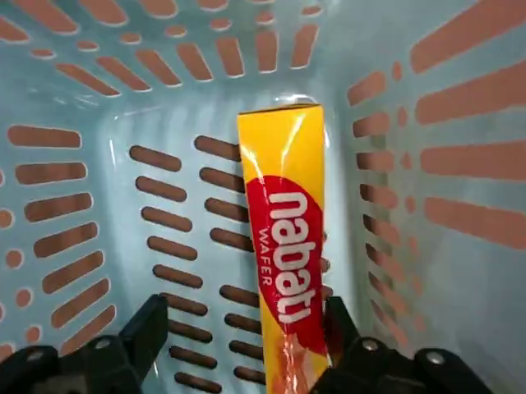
The gripper must shift which way to line up with the yellow-orange box at x=285, y=254, left or right? Answer: right
The yellow-orange box at x=285, y=254: how far above or below the gripper axis, as the wrist camera sees it? Answer: up: 2.8 cm
